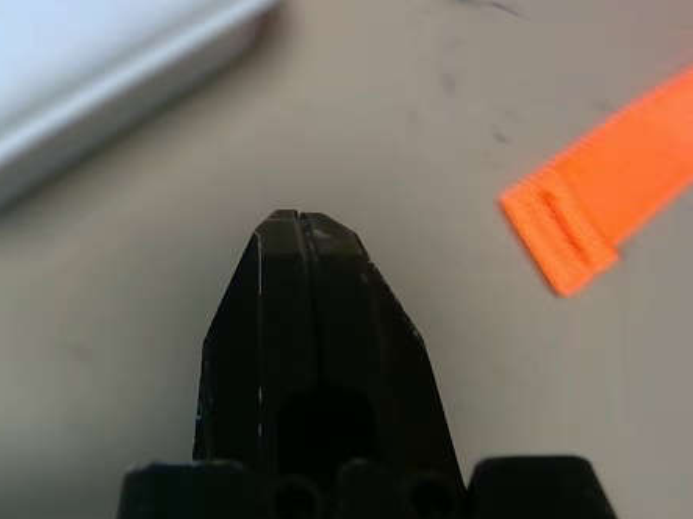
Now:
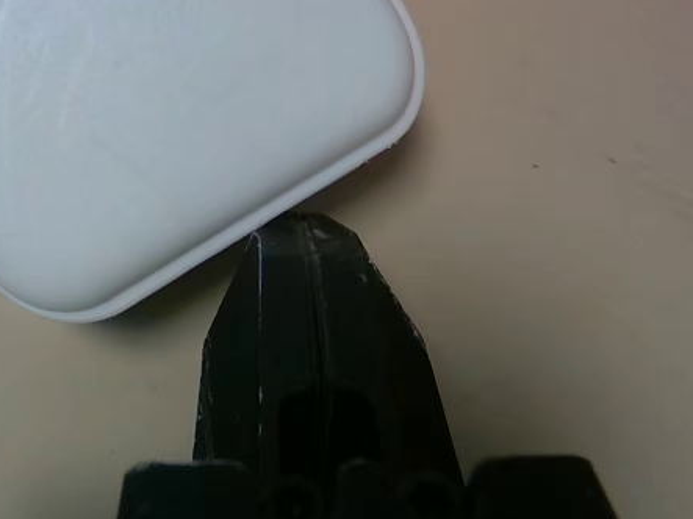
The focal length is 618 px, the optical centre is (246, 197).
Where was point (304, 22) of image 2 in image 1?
out of view
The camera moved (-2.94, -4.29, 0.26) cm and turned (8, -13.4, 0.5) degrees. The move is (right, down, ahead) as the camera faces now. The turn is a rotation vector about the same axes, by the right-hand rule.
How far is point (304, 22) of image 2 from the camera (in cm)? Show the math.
In image 1: out of view, so can't triangulate
Estimated depth: about 12.7 cm
